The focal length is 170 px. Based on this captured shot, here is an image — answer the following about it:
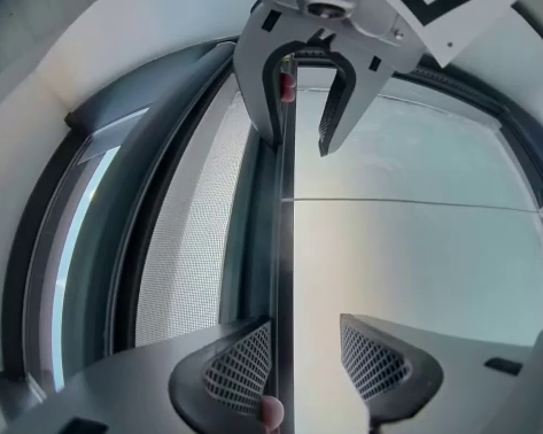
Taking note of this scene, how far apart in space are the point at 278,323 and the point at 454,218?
0.905ft

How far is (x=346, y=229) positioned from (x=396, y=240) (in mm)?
67

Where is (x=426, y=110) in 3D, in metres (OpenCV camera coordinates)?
(0.354, -0.273, 0.285)

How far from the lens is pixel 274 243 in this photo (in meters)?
0.126

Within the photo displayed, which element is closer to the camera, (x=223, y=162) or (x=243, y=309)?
(x=243, y=309)

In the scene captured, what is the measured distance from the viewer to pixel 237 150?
27.6cm

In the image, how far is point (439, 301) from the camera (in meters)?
0.133

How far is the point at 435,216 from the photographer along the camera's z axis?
176mm

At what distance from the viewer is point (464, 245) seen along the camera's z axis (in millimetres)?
148

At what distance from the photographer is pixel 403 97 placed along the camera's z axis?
29.9 cm

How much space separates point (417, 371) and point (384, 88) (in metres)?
0.487

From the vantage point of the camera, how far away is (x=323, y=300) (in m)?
0.168

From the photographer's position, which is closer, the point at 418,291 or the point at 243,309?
the point at 243,309

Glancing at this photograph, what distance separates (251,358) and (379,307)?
0.154 m

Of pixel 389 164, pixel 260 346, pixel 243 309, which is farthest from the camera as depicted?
pixel 389 164

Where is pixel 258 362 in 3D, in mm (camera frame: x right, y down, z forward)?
(-11, 84, 83)

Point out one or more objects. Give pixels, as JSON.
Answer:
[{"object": "bar", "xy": [285, 266]}]

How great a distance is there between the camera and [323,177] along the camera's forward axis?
0.229m
